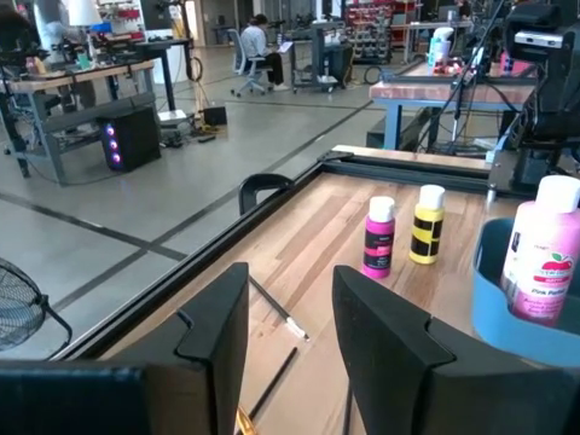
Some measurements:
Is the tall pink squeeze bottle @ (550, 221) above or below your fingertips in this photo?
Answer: In the photo, the tall pink squeeze bottle @ (550, 221) is above the fingertips.
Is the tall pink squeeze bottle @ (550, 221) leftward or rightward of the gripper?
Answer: Right, that's it.
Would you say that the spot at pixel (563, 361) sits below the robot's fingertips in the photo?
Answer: Yes.
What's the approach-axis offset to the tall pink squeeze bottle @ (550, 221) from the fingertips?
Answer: About 0.192 metres along the axis.
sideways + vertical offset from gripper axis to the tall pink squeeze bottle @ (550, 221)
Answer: The gripper should go 0.222 metres to the right and 0.050 metres down.
